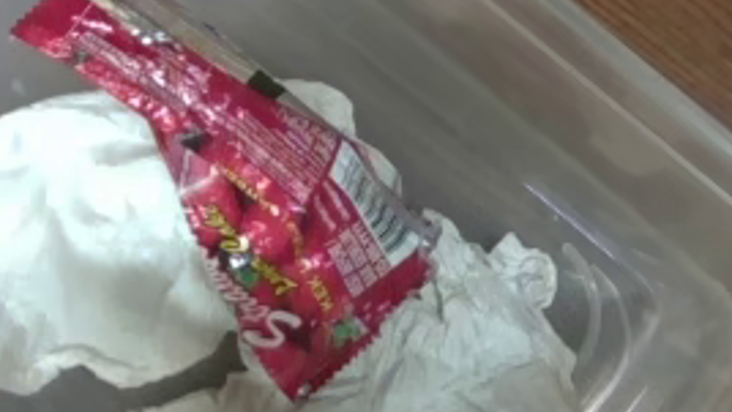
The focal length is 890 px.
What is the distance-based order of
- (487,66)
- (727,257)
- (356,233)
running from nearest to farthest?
(356,233) < (727,257) < (487,66)

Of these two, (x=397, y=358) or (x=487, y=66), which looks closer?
(x=397, y=358)

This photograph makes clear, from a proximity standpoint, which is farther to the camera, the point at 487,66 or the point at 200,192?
the point at 487,66

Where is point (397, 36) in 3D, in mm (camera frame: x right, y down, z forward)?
(11, -55, 296)

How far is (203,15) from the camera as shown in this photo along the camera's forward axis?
0.303 meters

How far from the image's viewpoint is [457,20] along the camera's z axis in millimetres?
285

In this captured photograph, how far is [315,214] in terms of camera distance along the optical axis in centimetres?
24.9

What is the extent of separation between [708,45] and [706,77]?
1.1 cm

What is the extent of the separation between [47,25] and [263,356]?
0.352ft

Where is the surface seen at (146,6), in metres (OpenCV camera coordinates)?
(-0.060, -0.054, 0.249)

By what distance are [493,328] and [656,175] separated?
0.220 ft

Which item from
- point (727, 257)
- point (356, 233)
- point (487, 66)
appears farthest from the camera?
point (487, 66)

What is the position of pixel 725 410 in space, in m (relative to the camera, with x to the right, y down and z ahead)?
(0.112, 0.064, 0.268)

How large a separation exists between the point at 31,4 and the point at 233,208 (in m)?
0.111

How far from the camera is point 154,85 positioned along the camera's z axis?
24.9 centimetres

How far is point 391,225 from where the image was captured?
0.779 ft

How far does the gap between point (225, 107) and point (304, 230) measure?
0.133ft

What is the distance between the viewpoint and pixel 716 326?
0.273 metres

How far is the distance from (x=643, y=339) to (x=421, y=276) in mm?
86

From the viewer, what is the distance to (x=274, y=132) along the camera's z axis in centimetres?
24.9

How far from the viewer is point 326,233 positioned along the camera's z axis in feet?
0.810

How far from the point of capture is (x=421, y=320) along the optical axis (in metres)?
0.260
